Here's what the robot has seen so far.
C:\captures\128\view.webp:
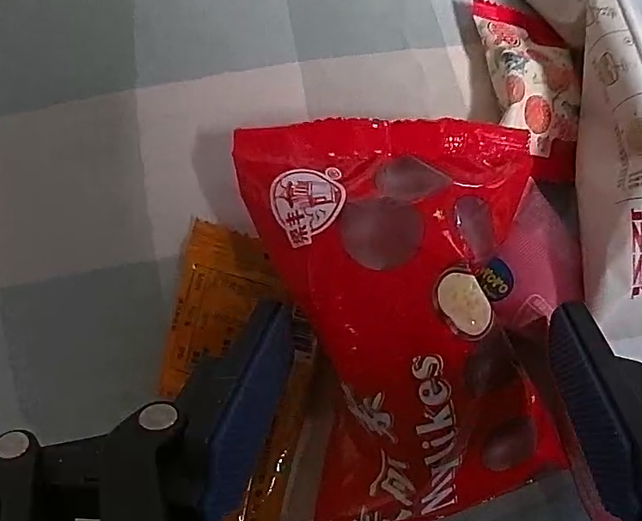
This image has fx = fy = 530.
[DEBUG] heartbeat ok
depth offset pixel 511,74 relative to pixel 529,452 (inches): 1.4
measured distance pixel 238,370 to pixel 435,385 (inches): 2.0
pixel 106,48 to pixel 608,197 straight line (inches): 6.7
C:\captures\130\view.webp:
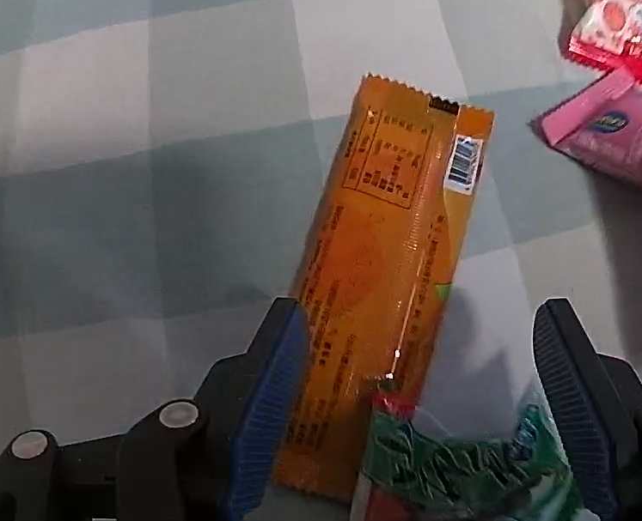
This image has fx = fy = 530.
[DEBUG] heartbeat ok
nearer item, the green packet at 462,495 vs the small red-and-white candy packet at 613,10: green packet
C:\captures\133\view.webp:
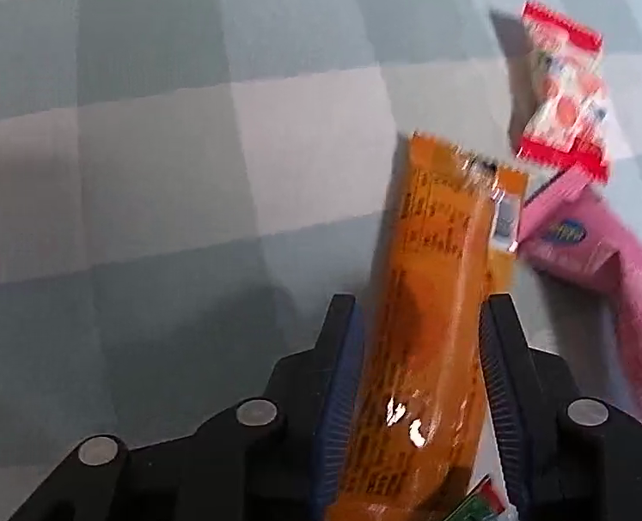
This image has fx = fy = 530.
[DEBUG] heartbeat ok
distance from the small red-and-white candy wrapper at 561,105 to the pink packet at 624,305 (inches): 3.3
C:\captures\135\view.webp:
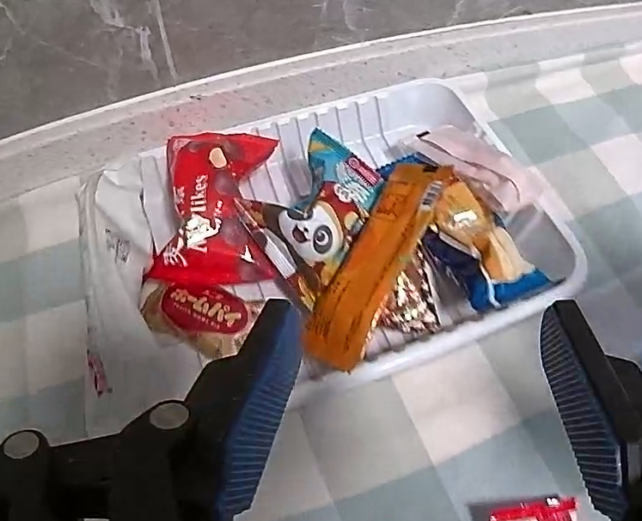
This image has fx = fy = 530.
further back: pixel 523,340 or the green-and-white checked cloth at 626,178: green-and-white checked cloth at 626,178
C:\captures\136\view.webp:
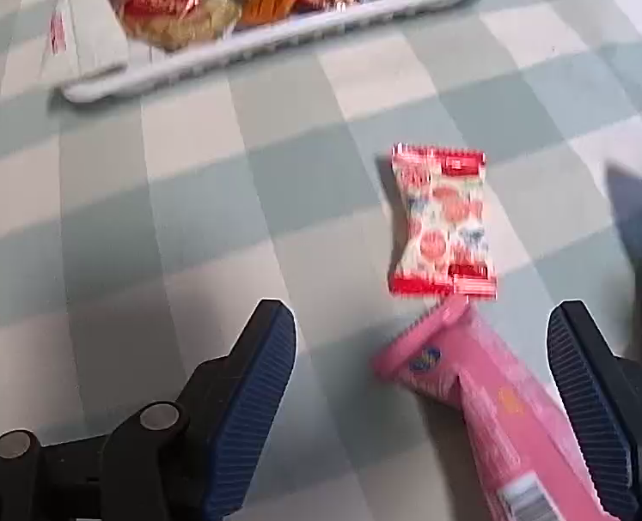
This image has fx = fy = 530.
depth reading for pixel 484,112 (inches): 10.8
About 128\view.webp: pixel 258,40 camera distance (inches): 6.6
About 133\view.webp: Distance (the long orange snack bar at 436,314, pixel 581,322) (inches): 2.6
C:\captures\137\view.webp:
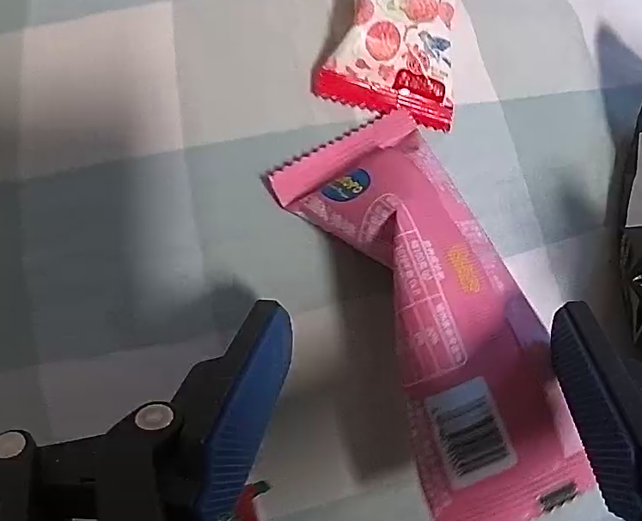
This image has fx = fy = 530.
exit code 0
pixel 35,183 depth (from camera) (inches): 5.7
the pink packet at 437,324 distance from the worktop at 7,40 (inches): 6.5
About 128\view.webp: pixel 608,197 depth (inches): 5.5
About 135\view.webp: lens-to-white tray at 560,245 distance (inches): 12.0
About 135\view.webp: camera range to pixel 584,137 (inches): 15.4
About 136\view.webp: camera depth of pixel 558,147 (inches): 10.3
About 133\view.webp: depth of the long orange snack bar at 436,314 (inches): 6.0
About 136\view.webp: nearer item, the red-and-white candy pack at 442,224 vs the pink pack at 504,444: pink pack
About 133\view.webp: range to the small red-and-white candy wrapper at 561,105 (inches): 7.2
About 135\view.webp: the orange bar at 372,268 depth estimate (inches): 11.2
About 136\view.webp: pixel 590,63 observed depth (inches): 11.2
